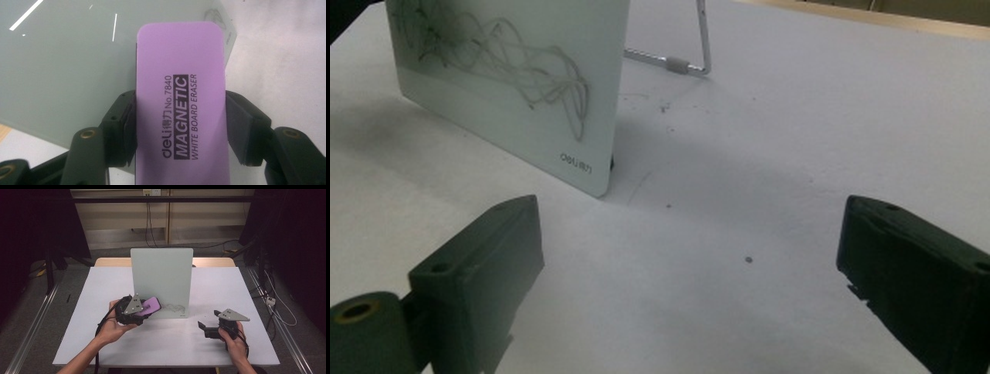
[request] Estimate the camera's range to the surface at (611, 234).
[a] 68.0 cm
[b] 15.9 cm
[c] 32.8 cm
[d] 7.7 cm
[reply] b
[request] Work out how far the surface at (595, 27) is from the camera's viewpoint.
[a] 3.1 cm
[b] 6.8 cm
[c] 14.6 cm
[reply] c
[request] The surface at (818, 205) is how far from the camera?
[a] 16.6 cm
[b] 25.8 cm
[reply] a
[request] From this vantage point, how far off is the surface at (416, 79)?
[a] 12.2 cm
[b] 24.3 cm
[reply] b
